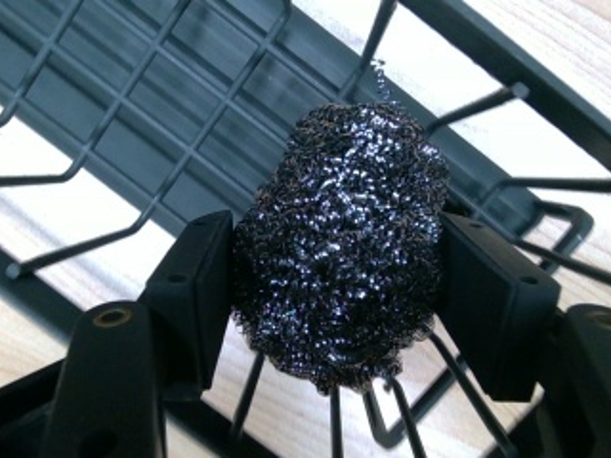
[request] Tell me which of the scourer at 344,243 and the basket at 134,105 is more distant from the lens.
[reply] The basket is farther.
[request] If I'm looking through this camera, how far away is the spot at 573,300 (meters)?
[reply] It's roughly 0.175 meters from the lens.
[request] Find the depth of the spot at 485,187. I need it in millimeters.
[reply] Around 133 millimeters.
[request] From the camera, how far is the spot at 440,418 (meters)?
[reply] The camera is 0.185 meters from the spot at 440,418.
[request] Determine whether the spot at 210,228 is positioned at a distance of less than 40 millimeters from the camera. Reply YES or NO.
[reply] NO
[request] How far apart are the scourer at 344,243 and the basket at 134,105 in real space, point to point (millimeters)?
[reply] It comes to 110 millimeters.
